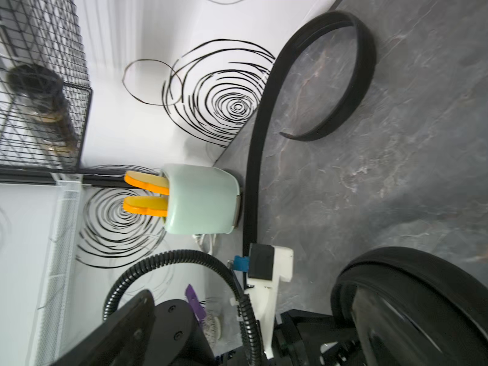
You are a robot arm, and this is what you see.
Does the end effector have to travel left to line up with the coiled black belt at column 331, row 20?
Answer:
No
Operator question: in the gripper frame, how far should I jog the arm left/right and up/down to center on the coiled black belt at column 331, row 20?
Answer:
Right by 0.104 m, then up by 0.150 m
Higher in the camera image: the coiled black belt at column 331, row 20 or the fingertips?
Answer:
The coiled black belt at column 331, row 20
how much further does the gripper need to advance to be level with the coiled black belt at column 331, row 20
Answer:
0.302 m
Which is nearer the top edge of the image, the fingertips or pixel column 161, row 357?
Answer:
The fingertips
